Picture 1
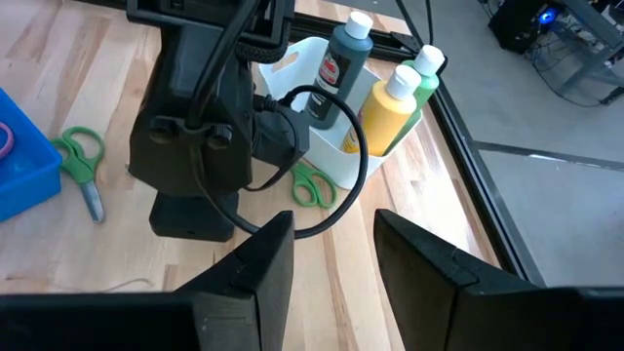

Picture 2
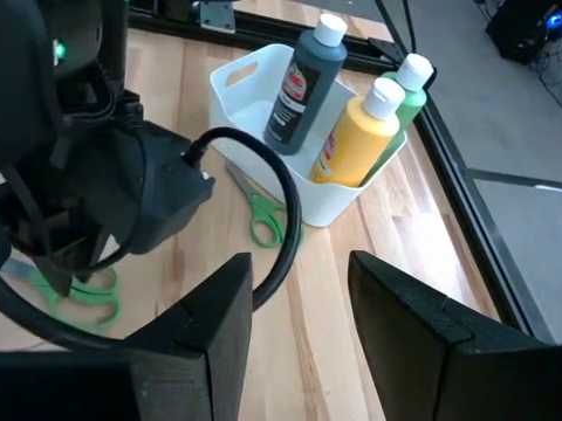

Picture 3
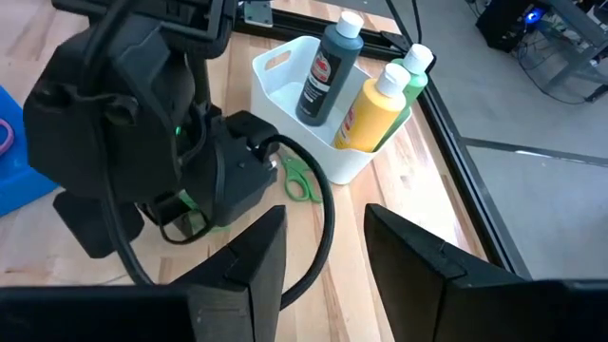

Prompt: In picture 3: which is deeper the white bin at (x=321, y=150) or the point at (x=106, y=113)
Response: the white bin at (x=321, y=150)

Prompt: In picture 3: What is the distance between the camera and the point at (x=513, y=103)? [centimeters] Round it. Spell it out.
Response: two hundred fifty-seven centimetres

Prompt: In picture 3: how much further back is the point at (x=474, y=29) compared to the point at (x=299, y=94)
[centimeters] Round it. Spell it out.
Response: two hundred seventy-seven centimetres

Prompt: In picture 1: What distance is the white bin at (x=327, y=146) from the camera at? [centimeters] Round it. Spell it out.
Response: thirty-eight centimetres

